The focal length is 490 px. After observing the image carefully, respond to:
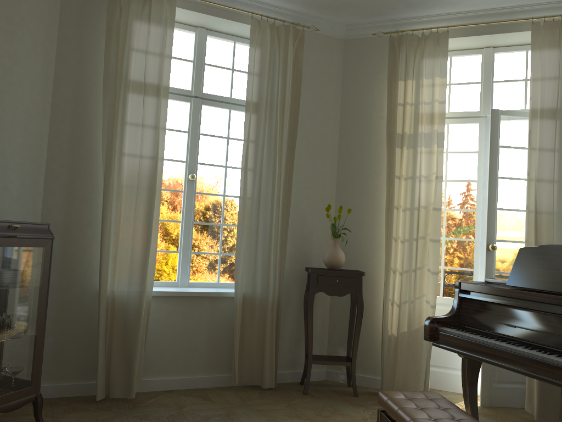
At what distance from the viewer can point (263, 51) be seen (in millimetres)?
4526

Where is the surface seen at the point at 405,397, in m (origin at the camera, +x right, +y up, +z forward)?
(0.68, -1.01, 2.64)

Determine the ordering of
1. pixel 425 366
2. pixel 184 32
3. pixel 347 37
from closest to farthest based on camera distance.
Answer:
pixel 425 366
pixel 184 32
pixel 347 37

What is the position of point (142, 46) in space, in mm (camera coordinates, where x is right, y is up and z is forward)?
(-1167, 1380, 4099)

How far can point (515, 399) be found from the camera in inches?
172

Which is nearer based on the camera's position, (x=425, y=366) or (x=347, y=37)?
(x=425, y=366)

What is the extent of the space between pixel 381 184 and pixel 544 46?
1.84m

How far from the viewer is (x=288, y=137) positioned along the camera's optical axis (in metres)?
4.65

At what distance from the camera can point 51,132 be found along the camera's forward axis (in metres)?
3.96

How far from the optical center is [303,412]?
389 cm

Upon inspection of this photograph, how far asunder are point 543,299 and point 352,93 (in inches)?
115

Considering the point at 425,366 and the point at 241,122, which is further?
the point at 241,122

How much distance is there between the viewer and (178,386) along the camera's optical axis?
428 centimetres

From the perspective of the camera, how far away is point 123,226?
4021 millimetres

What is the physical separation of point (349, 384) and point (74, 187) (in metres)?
3.07

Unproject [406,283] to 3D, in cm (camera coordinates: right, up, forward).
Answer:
(116, -67, 449)

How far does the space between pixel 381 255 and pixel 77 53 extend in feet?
10.8

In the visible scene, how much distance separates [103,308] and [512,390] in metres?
3.62

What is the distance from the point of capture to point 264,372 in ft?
14.4

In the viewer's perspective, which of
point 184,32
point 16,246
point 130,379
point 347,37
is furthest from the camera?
point 347,37

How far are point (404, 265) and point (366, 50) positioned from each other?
7.27ft

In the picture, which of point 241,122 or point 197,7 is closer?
point 197,7

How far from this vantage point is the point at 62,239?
3.96 meters
